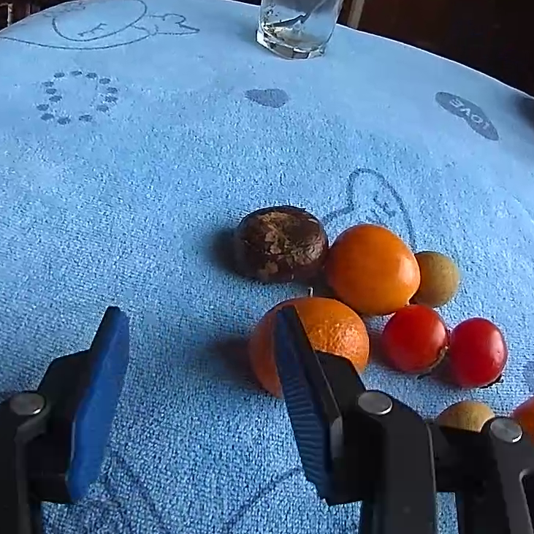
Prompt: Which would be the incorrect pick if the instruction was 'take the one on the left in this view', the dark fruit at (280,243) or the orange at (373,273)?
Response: The orange

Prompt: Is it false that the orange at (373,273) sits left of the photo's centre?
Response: Yes

